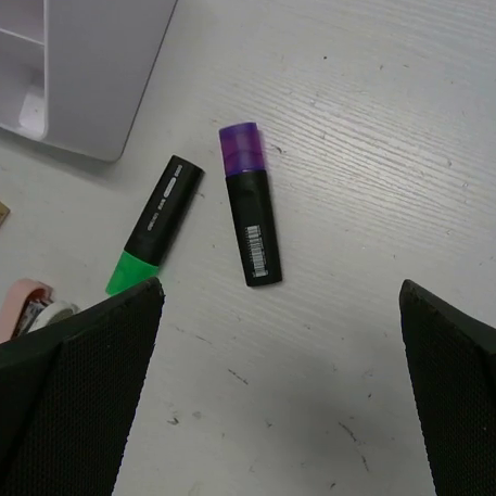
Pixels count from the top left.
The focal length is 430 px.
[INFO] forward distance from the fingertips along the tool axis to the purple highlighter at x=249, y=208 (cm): 10.6
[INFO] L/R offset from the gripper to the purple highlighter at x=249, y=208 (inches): left by 1.0
